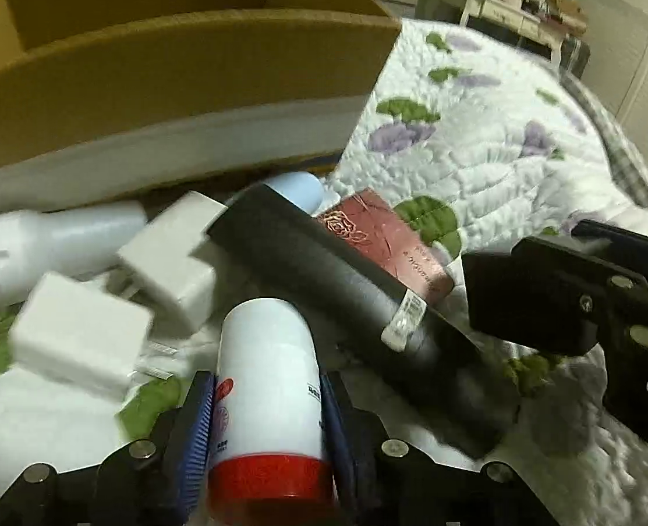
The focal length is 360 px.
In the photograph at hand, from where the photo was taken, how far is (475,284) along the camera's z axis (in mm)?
132

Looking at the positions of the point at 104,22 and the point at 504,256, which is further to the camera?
the point at 104,22

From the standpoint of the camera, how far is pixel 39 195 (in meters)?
0.12

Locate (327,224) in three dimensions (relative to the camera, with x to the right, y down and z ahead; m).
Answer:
(0.002, -0.018, 0.170)

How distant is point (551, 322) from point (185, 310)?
135 millimetres

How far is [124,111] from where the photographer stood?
0.351 feet

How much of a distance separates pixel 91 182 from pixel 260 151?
0.260 feet

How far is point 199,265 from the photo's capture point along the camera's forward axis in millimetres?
138

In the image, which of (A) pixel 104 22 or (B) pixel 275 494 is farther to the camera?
(A) pixel 104 22

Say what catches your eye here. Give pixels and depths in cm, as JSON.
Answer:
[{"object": "pink box", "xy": [390, 248], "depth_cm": 17.0}, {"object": "open cardboard box", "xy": [139, 84], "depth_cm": 10.0}, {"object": "long black cylinder", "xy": [349, 294], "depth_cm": 12.6}, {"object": "red cap", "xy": [271, 489], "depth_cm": 7.0}]

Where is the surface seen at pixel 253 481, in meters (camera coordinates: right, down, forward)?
(-0.015, 0.051, 0.071)

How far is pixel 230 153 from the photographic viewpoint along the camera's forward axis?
155mm

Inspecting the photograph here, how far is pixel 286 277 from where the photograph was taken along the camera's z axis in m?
0.13

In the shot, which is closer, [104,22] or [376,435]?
[376,435]

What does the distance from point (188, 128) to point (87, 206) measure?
0.204 feet

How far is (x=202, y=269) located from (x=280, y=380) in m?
0.06

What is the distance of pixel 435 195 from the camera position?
18.8 cm

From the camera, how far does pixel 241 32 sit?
0.10 metres
